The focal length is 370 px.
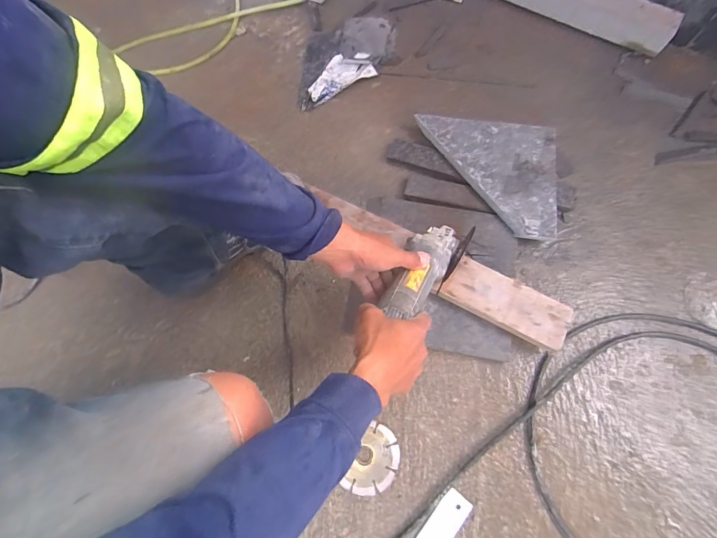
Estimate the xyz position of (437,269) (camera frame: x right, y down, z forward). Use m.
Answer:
(0.118, 0.000, 0.551)

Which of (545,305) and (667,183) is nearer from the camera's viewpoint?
(545,305)

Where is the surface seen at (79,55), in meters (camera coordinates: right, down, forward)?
(-0.180, -0.138, 0.238)

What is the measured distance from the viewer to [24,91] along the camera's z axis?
0.207 m

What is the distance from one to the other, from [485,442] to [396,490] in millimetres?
157

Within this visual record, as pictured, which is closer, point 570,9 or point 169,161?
point 169,161

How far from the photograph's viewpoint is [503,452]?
0.575 metres

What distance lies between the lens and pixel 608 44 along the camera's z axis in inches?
31.59

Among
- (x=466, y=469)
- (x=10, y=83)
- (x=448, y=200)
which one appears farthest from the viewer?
(x=448, y=200)

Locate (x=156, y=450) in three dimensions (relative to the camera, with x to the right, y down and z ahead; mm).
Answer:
(-177, 159, 322)

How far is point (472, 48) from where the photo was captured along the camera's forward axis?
2.645 ft

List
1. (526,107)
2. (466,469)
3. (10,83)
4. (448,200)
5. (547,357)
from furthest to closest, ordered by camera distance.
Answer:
(526,107) → (448,200) → (547,357) → (466,469) → (10,83)

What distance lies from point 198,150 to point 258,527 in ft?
1.002

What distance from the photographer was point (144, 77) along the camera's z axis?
28.8 centimetres

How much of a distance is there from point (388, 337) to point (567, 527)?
0.429m

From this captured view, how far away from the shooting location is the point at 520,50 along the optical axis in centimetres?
80.2

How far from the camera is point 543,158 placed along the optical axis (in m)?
0.688

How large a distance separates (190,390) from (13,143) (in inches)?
9.66

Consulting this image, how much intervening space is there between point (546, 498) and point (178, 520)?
1.734 ft

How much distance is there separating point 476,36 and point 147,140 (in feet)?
2.600

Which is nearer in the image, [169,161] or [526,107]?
[169,161]

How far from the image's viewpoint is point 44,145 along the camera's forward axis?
0.740ft

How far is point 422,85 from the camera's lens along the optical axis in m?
0.790
